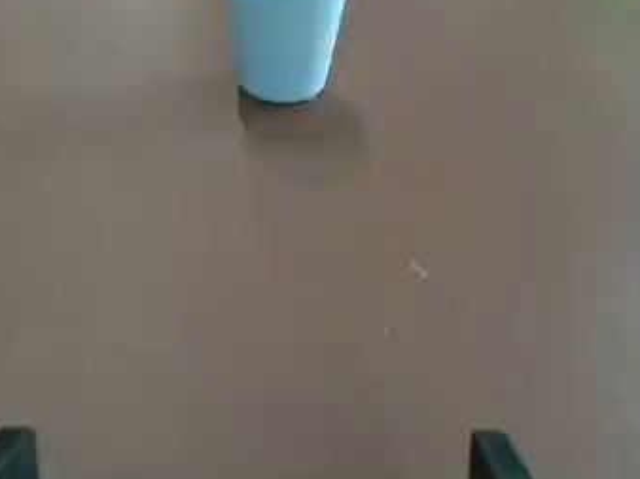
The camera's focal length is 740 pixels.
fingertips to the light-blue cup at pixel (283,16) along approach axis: 27 centimeters
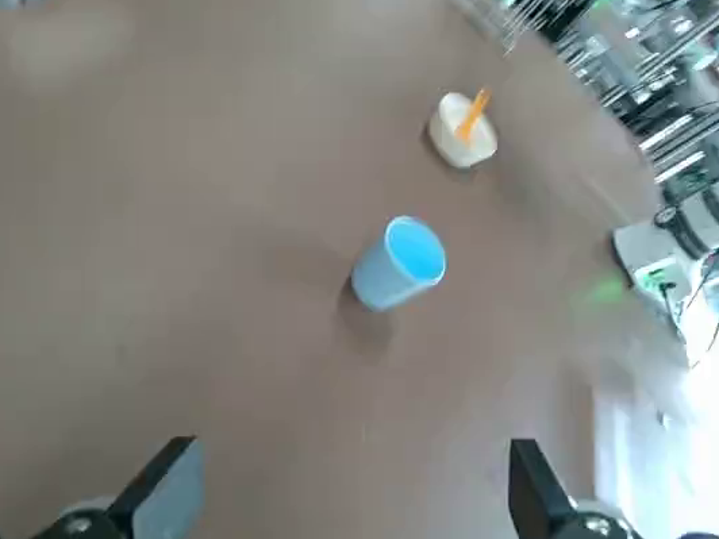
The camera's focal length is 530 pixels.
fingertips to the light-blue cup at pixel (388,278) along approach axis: 38 centimeters
